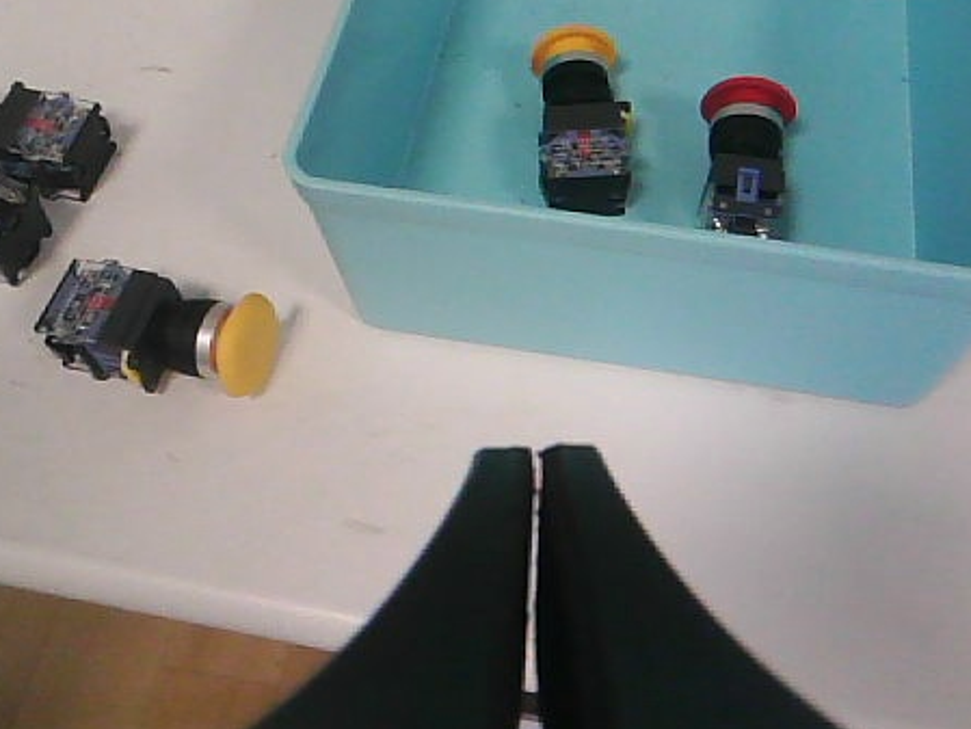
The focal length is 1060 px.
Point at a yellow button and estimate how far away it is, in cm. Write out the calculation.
Pixel: (247, 336)
Opposite edges: (245, 297), (245, 394)
Size in the image = 394 − 297 = 97 px
True size ≈ 3.7 cm
Depth = focal length × true size ÷ size in the image = 1060 × 3.7 ÷ 97 = 40.4 cm
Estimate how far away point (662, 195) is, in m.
0.452
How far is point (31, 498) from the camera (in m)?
0.380
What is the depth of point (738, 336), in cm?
37.4
